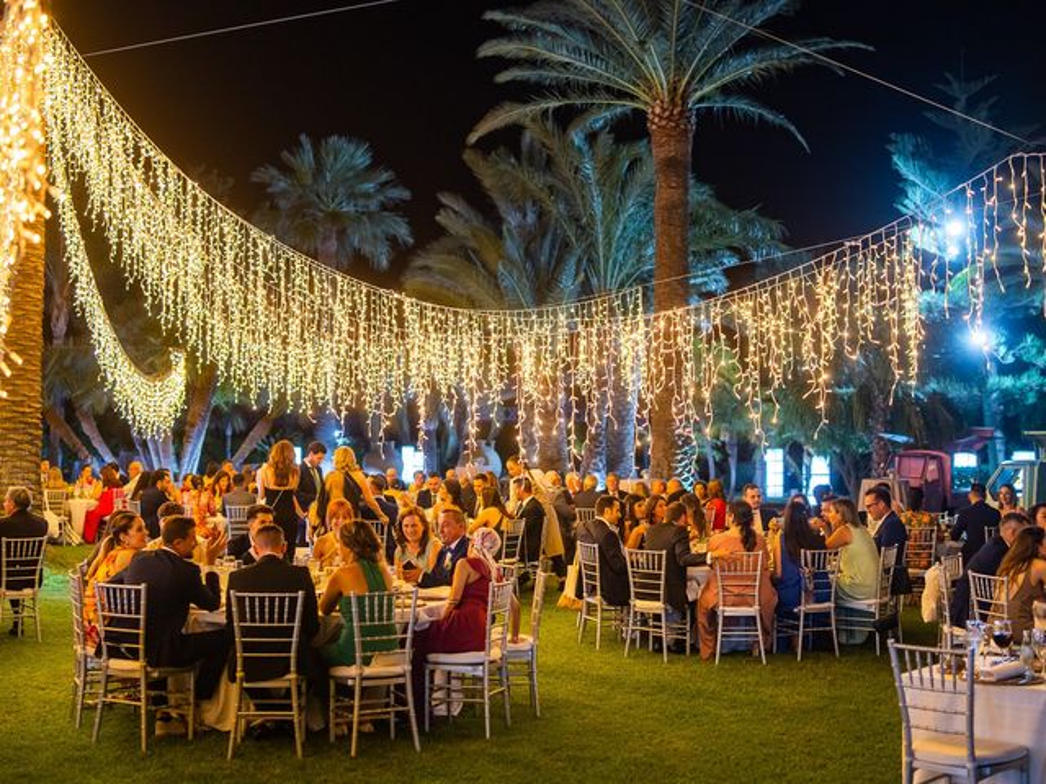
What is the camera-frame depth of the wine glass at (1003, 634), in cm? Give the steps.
Edges: (1003, 618), (1006, 654)
True size parallel to the image plane ≈ 19.4 cm
Size in the image = √((1006 − 1003)² + (654 − 618)²) = 36 px
Focal length ≈ 1260 px
Distance from the camera = focal length × true size / size in the image = 1260 × 19.4 / 36 = 679.0 cm
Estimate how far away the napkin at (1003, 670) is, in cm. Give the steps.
Edges: (976, 672), (1025, 668)
True size parallel to the image plane ≈ 23.8 cm
Size in the image = √((1025 − 976)² + (672 − 668)²) = 49 px
Distance from the camera = focal length × true size / size in the image = 1260 × 23.8 / 49 = 612.0 cm
